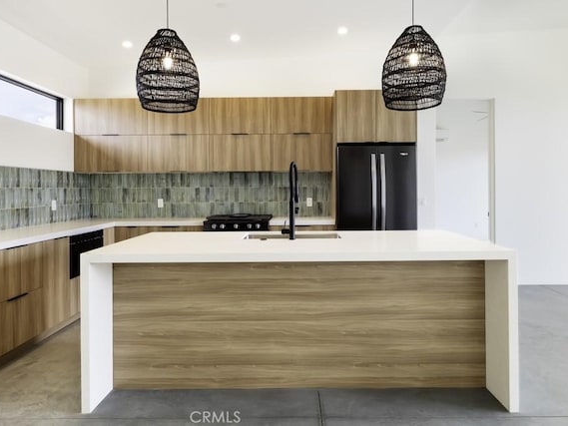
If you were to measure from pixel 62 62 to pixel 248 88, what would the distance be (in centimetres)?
210

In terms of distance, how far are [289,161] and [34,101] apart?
2782 millimetres

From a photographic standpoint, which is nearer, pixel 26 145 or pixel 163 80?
pixel 163 80

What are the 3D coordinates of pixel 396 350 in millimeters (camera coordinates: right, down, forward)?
(671, 819, 2460)

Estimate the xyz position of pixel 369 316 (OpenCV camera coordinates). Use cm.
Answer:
(51, 62, 246)

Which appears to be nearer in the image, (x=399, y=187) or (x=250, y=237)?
(x=250, y=237)

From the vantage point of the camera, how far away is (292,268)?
246 centimetres

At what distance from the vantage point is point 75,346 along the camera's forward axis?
3.29m

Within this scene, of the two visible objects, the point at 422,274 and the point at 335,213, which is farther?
the point at 335,213

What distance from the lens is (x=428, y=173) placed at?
5024mm

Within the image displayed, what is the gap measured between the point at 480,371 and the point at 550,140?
390cm

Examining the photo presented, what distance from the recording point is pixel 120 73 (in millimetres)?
5212

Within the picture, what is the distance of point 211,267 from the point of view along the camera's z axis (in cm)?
246

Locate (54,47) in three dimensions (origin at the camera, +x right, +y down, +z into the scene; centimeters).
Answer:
(-243, -175, 442)

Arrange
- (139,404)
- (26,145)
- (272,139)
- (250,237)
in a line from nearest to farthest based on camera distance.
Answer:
(139,404), (250,237), (26,145), (272,139)

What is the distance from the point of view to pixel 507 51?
5.09 metres

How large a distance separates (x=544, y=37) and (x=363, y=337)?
4.77m

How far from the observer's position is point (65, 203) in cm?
482

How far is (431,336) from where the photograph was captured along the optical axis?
2449 millimetres

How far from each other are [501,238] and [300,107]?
2986 mm

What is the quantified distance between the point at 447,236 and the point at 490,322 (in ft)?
1.99

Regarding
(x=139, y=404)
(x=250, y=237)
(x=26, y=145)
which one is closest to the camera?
(x=139, y=404)

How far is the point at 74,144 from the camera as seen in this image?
4897 millimetres
